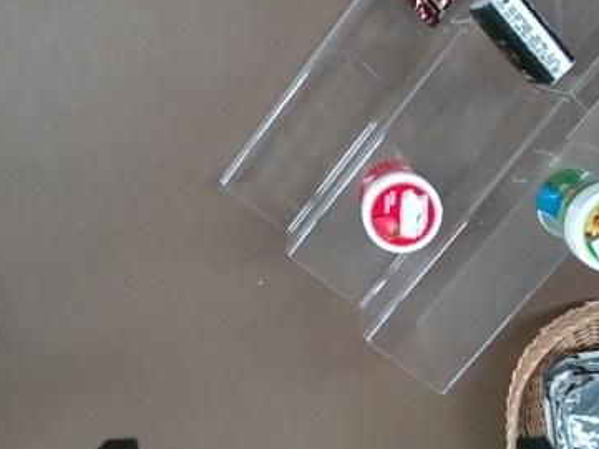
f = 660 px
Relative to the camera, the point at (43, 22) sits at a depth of 0.567 meters.
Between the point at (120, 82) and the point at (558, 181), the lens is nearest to the point at (558, 181).
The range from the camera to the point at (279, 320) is 0.621 meters.
